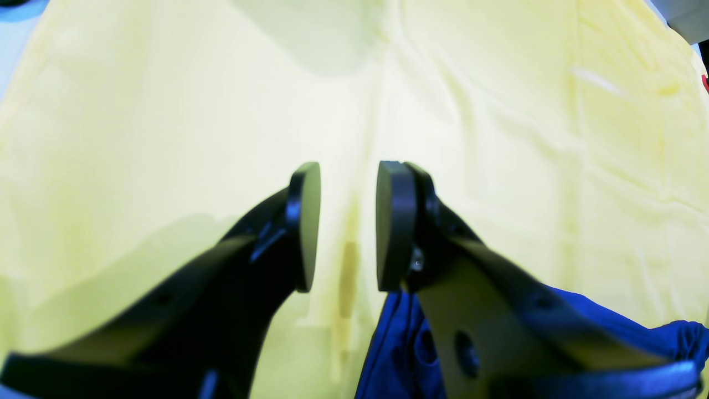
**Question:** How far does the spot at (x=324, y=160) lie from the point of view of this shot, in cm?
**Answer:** 21.4cm.

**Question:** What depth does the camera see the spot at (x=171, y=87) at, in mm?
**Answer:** 178mm.

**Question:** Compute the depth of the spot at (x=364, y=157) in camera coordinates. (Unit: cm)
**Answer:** 22.9cm.

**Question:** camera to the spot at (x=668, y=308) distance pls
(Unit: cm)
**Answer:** 39.4cm.

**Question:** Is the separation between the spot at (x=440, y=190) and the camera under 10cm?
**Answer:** Nope.

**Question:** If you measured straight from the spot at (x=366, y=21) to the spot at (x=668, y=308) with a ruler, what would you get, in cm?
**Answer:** 52.1cm.

